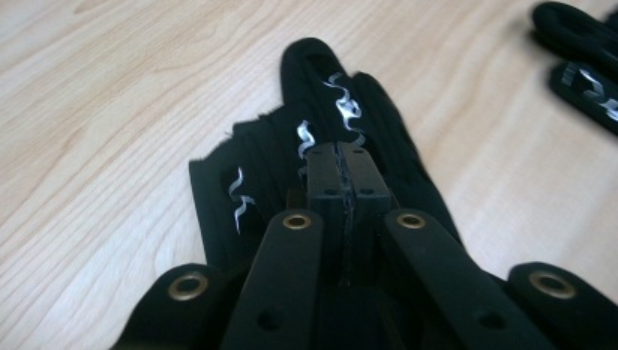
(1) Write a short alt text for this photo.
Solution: A robot gripper reaches over a dark fabric item with shiny squiggly markings on a table.
(2) What is the distance between the camera and the spot at pixel (360, 54)? Use cm.
Solution: It's about 18.1 cm away.
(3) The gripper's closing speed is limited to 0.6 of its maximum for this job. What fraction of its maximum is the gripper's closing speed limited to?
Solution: 0.6 of its maximum
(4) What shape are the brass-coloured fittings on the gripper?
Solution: They are round rings.
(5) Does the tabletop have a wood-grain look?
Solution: Yes, the tabletop has a light wood-grain look.
